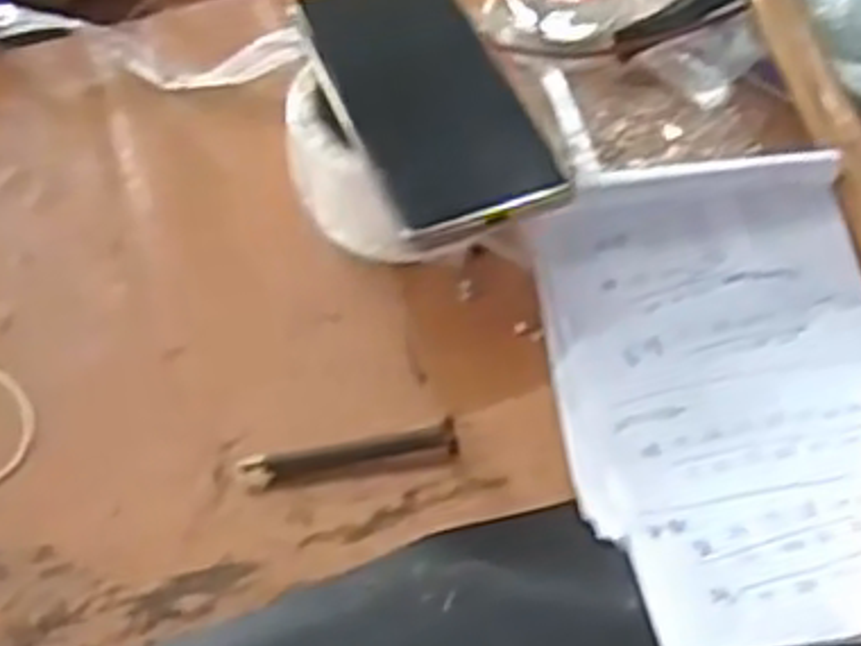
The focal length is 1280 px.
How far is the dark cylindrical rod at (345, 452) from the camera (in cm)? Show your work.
Edge pixels: (238, 479), (456, 436)
Physical size ≈ 8.8 cm
Size in the image = √((456 − 238)² + (479 − 436)²) = 222 px
Depth = focal length × physical size ÷ size in the image = 1280 × 8.8 ÷ 222 = 50.7 cm
